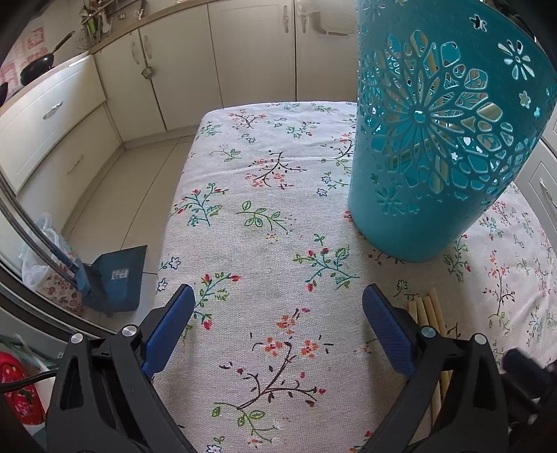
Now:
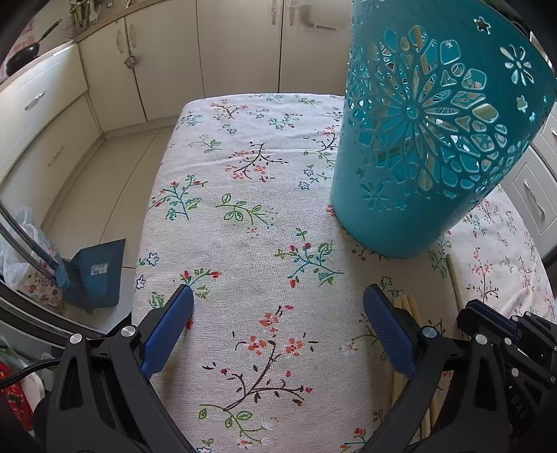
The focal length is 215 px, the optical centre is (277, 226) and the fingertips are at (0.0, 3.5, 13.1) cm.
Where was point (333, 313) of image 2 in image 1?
[348, 316]
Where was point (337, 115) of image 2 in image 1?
[353, 122]
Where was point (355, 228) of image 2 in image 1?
[371, 233]
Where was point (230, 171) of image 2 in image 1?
[249, 180]
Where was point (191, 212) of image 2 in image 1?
[212, 218]
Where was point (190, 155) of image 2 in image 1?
[210, 164]
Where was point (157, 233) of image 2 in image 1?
[179, 239]
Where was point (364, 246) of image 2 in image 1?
[380, 250]
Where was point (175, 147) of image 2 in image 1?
[195, 156]
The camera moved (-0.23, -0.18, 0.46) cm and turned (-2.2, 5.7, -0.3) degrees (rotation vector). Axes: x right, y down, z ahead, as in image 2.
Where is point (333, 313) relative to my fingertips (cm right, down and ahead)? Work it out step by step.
In image 1: (348, 316)
Lens distortion: too large to triangulate
Depth ≈ 11.5 cm
Right of the camera ≈ 3.3 cm
Down from the camera ≈ 5.1 cm
Offset = (right, down, depth) − fingertips = (3.3, 5.1, 11.5) − (0.0, 3.5, 13.1) = (3.3, 1.6, -1.6) cm
Between the fingers? maybe
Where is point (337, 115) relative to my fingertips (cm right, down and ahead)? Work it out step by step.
In image 1: (353, 122)
Lens distortion: too large to triangulate
Depth ≈ 25.7 cm
Right of the camera ≈ 8.1 cm
Down from the camera ≈ -15.2 cm
Offset = (right, down, depth) − fingertips = (8.1, -15.2, 25.7) − (0.0, 3.5, 13.1) = (8.1, -18.7, 12.6) cm
Between the fingers? no
